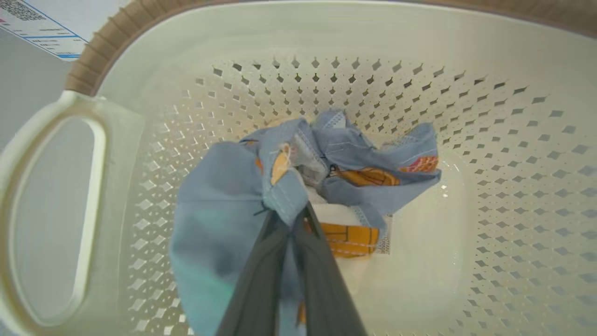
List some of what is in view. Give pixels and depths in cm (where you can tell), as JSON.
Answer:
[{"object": "bottom label", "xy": [386, 243], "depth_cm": 21.4}, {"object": "basket", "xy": [489, 140], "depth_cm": 16.3}, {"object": "clothes", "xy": [219, 224]}]

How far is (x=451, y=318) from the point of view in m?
0.187

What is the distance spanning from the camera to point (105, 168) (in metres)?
0.114

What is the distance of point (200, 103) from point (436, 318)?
255 millimetres

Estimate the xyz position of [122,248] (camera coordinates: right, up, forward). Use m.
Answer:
(-0.098, -0.047, 0.125)

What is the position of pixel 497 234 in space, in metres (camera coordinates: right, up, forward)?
(0.156, -0.054, 0.173)

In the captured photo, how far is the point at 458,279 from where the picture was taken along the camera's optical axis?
7.80 inches

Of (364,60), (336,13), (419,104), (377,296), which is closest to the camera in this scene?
(336,13)

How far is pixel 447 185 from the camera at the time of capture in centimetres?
21.1

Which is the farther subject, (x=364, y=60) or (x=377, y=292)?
(x=377, y=292)

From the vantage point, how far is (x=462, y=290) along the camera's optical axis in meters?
0.192

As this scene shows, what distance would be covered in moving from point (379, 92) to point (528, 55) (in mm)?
74

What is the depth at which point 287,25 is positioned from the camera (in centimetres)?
10.6

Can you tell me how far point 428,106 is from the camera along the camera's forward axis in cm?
15.8

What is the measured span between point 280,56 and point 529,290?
0.715 ft

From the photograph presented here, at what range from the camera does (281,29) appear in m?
0.108

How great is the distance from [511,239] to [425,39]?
0.159m

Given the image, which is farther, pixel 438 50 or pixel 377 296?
pixel 377 296
